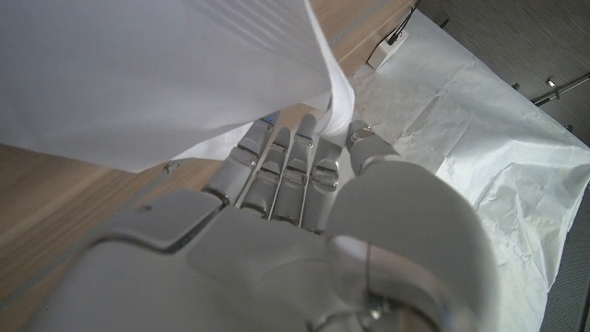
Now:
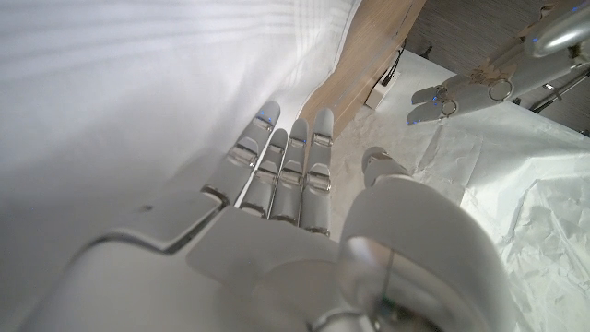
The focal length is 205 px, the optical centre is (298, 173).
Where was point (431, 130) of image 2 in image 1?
[427, 100]
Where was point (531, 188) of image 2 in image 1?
[505, 169]
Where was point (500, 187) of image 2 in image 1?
[477, 163]
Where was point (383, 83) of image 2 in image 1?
[389, 41]
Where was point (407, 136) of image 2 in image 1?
[402, 102]
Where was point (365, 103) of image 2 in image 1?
[367, 61]
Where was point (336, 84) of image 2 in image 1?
[337, 13]
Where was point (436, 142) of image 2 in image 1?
[428, 112]
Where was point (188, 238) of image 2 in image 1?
on the gripper
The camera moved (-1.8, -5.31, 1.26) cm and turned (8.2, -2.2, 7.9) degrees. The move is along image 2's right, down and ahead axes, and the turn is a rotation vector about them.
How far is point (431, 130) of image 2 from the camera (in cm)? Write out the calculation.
Match in image 1: (427, 100)
Lens distortion: small, but non-square pixels can throw off triangulation
Estimated depth ≈ 67.2 cm
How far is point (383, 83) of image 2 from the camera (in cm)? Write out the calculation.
Match in image 1: (389, 41)
Lens distortion: small, but non-square pixels can throw off triangulation
Estimated depth ≈ 69.6 cm
